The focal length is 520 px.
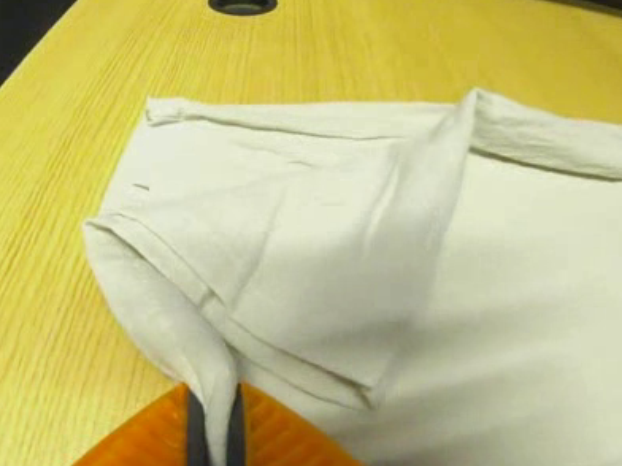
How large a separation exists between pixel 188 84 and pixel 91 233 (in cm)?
14.7

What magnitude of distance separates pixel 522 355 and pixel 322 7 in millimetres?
328

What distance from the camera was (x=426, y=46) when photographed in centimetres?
34.1

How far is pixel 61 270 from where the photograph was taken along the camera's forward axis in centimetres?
18.4

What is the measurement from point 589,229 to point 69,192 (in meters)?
0.25

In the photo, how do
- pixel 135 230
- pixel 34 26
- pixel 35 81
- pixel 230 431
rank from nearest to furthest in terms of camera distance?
pixel 230 431 < pixel 135 230 < pixel 35 81 < pixel 34 26

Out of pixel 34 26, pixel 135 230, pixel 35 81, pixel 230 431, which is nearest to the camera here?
pixel 230 431

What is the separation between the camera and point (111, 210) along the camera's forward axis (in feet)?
0.67

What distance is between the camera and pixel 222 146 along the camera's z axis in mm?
238

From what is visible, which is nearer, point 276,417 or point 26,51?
point 276,417

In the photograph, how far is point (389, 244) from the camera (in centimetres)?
20.1

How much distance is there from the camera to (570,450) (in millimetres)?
147

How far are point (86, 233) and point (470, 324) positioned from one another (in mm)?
148

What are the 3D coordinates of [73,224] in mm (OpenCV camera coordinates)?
(-101, -3, 201)

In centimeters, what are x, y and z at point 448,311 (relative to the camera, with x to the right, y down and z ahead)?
(5.2, 3.4, 18.4)

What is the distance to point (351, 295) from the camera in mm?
185

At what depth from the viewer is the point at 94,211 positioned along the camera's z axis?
0.21 m

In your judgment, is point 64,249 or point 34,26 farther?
point 34,26

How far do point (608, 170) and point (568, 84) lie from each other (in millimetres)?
127

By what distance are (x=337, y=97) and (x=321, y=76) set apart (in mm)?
25

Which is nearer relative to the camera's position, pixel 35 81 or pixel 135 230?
pixel 135 230

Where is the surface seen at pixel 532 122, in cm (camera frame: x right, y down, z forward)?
(11.8, -6.1, 24.4)

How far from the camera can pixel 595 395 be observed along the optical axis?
162mm
